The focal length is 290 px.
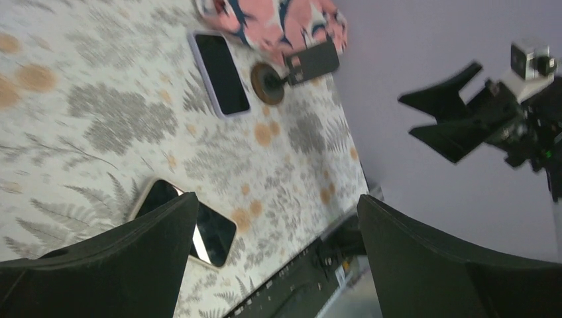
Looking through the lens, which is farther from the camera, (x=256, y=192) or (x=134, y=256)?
(x=256, y=192)

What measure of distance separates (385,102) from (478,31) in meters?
0.270

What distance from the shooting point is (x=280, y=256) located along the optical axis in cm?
50.6

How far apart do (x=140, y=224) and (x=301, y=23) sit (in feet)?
2.113

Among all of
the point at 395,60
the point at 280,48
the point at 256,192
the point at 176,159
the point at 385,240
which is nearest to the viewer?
the point at 385,240

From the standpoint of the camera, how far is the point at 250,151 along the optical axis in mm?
513

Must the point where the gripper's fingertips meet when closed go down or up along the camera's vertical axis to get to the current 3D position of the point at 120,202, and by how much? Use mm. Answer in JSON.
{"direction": "down", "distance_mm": 29}

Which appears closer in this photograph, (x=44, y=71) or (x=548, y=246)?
(x=44, y=71)

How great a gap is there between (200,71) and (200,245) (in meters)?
0.273

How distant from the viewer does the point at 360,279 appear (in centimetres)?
67.5

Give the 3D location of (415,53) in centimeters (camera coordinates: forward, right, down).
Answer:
(76.0, 35.8, -29.2)

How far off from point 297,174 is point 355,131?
39.0cm

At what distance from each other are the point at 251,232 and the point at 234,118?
196 mm

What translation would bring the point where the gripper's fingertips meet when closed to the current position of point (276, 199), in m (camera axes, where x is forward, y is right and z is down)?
(0.383, -0.010, 0.052)

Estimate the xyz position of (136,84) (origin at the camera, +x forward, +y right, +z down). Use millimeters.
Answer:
(379, -195, -104)

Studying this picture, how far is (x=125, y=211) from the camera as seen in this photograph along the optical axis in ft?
1.096

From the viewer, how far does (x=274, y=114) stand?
58.8 cm

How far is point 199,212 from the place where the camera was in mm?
393

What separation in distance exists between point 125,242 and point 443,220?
3.017 ft

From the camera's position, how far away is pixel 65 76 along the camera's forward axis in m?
0.318

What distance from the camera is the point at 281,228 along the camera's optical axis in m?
0.525

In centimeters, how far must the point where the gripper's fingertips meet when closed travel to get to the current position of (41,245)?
26.8

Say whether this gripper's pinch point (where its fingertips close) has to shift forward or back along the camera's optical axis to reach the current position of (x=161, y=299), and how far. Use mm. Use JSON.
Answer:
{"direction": "back", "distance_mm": 44}

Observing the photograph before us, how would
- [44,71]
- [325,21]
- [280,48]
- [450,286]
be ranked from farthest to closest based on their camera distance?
1. [325,21]
2. [280,48]
3. [44,71]
4. [450,286]

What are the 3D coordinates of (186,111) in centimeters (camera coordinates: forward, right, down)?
(42.9, -14.5, -7.6)

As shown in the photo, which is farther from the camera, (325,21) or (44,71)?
(325,21)

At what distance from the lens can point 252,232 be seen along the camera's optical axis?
1.550 feet
